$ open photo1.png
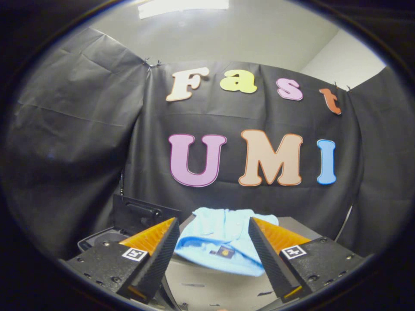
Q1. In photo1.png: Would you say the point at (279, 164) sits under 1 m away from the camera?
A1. Yes

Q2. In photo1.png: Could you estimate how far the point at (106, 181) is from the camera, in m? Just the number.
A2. 0.616

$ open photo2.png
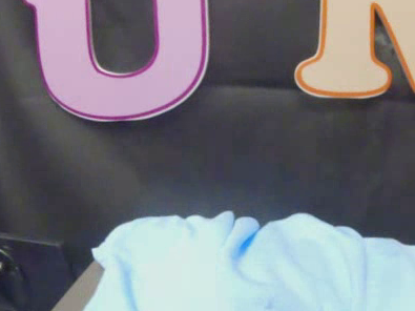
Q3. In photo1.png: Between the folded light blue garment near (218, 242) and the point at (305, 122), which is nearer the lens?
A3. folded light blue garment near (218, 242)

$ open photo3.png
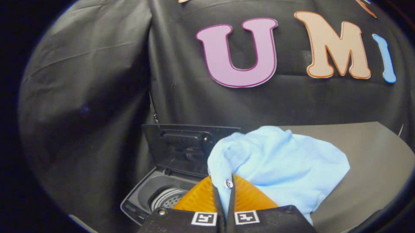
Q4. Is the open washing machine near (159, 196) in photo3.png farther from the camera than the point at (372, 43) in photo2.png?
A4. Yes

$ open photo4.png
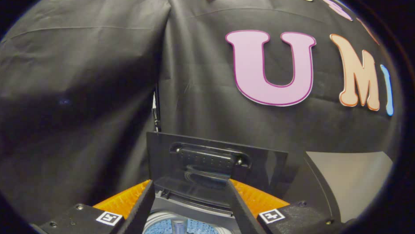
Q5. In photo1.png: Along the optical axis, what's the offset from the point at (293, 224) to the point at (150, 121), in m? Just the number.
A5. 0.460

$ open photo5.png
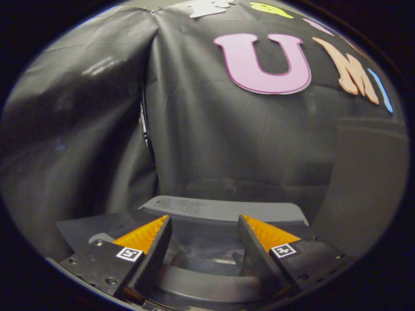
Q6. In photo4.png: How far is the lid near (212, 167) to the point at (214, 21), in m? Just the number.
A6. 0.576

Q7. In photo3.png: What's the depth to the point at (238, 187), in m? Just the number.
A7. 0.109

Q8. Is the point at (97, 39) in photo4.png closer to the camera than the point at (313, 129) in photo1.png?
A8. Yes

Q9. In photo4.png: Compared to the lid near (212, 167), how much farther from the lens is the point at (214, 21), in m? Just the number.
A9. 0.158

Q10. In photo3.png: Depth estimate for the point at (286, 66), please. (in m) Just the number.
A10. 0.390

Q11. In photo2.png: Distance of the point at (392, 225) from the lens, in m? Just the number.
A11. 0.410

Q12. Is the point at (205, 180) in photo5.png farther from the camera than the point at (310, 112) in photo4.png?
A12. Yes

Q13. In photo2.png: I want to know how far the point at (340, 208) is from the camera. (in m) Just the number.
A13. 0.425

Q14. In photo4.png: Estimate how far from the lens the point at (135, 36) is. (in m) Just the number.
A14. 0.377

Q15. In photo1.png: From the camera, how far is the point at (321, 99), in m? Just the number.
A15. 0.600

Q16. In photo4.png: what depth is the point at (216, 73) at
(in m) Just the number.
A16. 0.501

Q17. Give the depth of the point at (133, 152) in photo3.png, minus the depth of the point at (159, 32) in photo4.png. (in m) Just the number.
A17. 0.099

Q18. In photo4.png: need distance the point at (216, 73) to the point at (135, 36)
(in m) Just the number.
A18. 0.330

